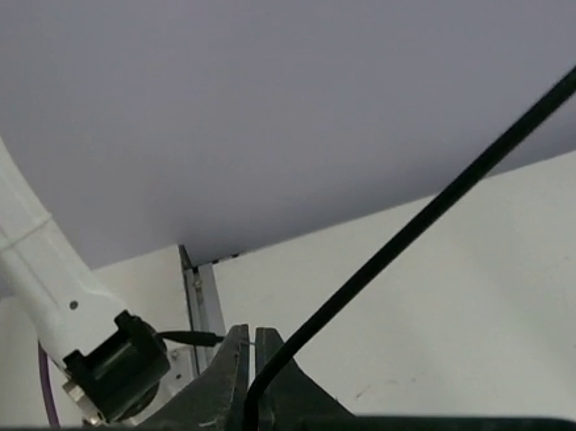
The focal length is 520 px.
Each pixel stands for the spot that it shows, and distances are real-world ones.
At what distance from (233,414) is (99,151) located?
1.969ft

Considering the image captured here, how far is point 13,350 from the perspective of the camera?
62.3 centimetres

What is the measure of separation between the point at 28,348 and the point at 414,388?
0.47 metres

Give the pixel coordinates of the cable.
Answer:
[447,203]

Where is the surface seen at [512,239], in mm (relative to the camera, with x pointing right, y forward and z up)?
(263, 622, -29)

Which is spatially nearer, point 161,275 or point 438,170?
point 161,275

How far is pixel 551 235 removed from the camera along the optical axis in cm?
61.6

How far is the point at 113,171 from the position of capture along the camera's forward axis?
2.115 feet

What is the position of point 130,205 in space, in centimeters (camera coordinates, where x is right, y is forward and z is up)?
(-20.8, 67.5, 1.3)

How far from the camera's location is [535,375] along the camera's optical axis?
47.7 cm

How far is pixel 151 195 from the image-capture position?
67.6cm

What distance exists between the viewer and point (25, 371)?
0.59m

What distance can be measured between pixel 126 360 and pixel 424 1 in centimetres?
51.6

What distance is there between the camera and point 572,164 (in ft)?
2.34

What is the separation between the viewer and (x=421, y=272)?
0.61m

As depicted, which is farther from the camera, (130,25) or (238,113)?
(238,113)

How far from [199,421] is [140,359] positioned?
0.34 m

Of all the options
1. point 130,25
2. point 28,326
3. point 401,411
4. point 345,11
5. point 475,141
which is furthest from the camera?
point 475,141
